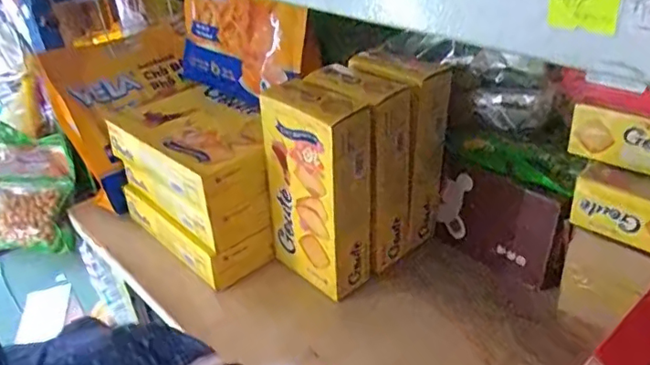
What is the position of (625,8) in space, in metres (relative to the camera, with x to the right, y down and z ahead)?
(0.084, -0.049, 0.160)

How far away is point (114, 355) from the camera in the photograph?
0.246 m

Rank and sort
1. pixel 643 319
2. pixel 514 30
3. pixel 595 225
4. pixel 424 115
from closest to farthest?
pixel 514 30
pixel 643 319
pixel 595 225
pixel 424 115

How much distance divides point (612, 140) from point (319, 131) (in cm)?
28.5

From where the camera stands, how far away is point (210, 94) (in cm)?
80.9

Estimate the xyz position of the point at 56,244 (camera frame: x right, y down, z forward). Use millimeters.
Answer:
(-419, 96, 888)

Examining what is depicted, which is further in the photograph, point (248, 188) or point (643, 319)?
point (248, 188)

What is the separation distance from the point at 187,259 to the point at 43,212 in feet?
1.022

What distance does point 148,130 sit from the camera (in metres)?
0.758

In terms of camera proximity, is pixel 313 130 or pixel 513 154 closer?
pixel 313 130

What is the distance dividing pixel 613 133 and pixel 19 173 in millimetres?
833

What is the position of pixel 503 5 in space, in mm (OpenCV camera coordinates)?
(58, -58, 186)

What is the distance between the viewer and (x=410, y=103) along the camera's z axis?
0.607 m

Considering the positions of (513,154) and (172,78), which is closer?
(513,154)

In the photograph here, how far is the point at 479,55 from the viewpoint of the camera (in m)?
0.654

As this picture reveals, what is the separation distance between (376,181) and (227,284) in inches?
9.07

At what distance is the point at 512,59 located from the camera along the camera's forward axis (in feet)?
2.074

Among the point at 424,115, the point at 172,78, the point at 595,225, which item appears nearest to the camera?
the point at 595,225

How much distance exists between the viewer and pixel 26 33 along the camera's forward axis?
113.2 centimetres

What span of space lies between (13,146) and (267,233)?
469mm

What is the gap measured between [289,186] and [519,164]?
257mm

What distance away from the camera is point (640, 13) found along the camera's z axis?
0.516 feet

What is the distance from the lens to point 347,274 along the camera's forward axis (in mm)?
642
